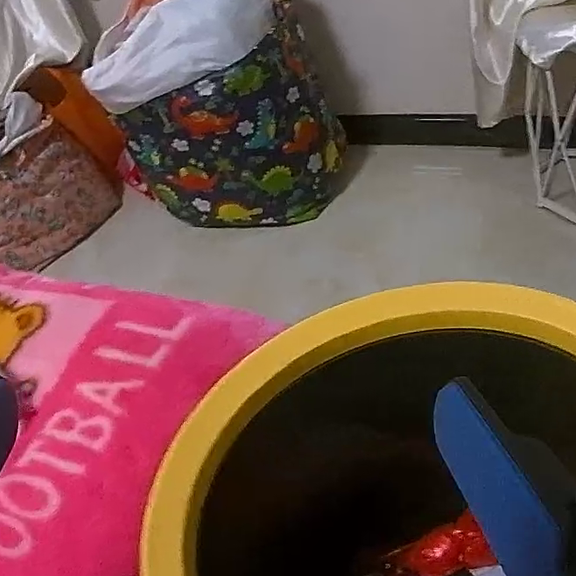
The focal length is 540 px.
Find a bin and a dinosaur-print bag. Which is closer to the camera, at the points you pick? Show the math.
Bin: pixel (305, 466), depth ≈ 30.3 cm
Dinosaur-print bag: pixel (247, 145), depth ≈ 118.3 cm
Comparison: 30.3 < 118.3
Closer to the camera: bin
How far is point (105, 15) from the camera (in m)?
1.704
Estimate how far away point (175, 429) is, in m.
0.309
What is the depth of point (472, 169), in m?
1.293
